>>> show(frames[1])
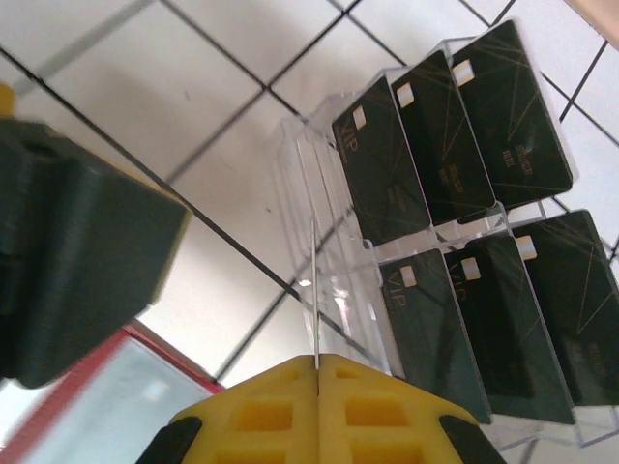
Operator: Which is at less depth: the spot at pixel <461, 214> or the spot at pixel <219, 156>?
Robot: spot at pixel <461, 214>
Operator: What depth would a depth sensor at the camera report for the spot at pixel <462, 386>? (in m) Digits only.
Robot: 0.190
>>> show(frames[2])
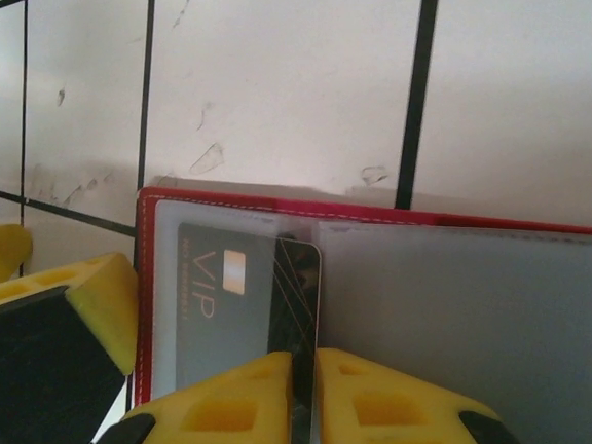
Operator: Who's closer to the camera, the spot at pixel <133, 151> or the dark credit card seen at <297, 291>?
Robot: dark credit card seen at <297, 291>
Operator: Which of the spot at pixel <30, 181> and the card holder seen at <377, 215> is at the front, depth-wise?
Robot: card holder seen at <377, 215>
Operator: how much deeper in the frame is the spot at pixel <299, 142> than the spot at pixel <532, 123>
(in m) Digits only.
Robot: 0.031
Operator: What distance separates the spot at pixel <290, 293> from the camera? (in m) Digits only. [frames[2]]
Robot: 0.102
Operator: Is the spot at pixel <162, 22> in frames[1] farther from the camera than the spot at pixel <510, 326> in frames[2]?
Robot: Yes.
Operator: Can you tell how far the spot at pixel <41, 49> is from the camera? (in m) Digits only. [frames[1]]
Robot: 0.234
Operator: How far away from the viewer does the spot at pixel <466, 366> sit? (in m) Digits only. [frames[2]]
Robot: 0.081
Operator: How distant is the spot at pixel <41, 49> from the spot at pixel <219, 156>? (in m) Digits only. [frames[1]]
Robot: 0.125
